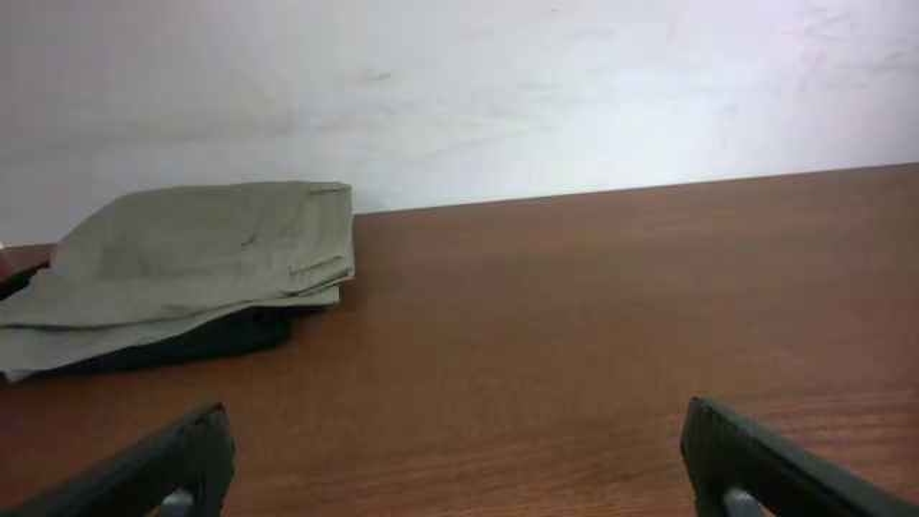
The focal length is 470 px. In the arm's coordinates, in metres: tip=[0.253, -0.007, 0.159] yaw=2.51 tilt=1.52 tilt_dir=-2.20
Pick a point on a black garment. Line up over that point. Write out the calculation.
Black garment: pixel (188, 342)
Going straight down, the gripper lands: below the picture
Offset right in the picture ≈ -0.237 m
Offset up in the picture ≈ 0.234 m
Picture right, in the arm's axes = (cos(yaw), sin(yaw)) = (cos(2.51), sin(2.51)) = (-0.807, 0.590)
Picture up, in the arm's axes = (-sin(yaw), cos(yaw)) = (-0.590, -0.807)
Move = offset right * picture right + offset up * picture up = -0.237 * (-0.807, 0.590) + 0.234 * (-0.590, -0.807) = (0.053, -0.329) m
Target = tip + move = (0.253, -0.007) + (0.053, -0.329) = (0.306, -0.336) m
Length of the move = sqrt(0.053^2 + (-0.329)^2) = 0.333 m
Lined up to begin with (within 0.02 m)? 0.333 >= 0.02, so no
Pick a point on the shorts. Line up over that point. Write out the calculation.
Shorts: pixel (203, 266)
Going straight down, the gripper lands: below the picture
Offset right in the picture ≈ -0.240 m
Offset up in the picture ≈ 0.293 m
Picture right, in the arm's axes = (cos(yaw), sin(yaw)) = (cos(2.51), sin(2.51)) = (-0.807, 0.590)
Picture up, in the arm's axes = (-sin(yaw), cos(yaw)) = (-0.590, -0.807)
Move = offset right * picture right + offset up * picture up = -0.240 * (-0.807, 0.590) + 0.293 * (-0.590, -0.807) = (0.021, -0.378) m
Target = tip + move = (0.253, -0.007) + (0.021, -0.378) = (0.274, -0.385) m
Length of the move = sqrt(0.021^2 + (-0.378)^2) = 0.379 m
Lined up to begin with (within 0.02 m)? 0.379 >= 0.02, so no
